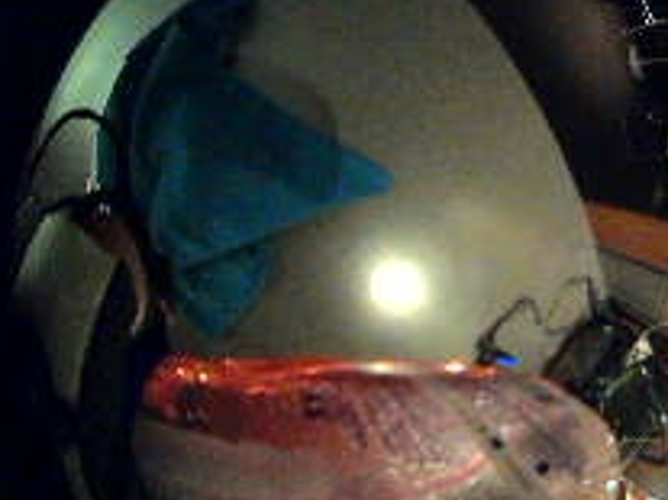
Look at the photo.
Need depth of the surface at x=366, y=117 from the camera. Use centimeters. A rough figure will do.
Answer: 27 cm
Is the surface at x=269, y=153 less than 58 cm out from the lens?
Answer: Yes
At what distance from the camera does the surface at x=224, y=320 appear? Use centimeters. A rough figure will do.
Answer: 31 cm
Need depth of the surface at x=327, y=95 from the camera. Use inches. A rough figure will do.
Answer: 10 in
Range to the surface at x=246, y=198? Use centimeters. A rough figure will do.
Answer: 26 cm
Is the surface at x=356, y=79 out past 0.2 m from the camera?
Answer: Yes
